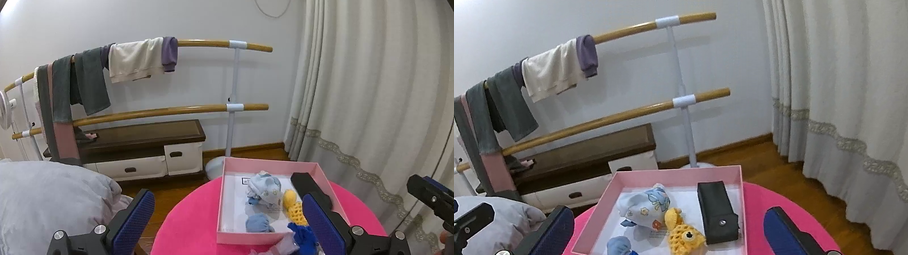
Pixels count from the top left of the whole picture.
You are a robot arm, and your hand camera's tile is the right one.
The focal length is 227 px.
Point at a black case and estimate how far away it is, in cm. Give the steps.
Location: (718, 212)
Opposite edges: (701, 214), (732, 208)
Size in the image = √((732 - 701)² + (214 - 208)²) = 32 px
Actual size ≈ 5.8 cm
Distance from the camera = focal length · actual size / size in the image = 227 · 5.8 / 32 = 41.1 cm
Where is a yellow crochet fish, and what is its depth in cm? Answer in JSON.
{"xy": [685, 236], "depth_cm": 34.6}
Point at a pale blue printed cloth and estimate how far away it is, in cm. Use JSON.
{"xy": [646, 206], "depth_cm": 39.8}
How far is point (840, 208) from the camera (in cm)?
109.3
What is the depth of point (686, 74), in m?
1.577
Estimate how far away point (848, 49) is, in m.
0.755
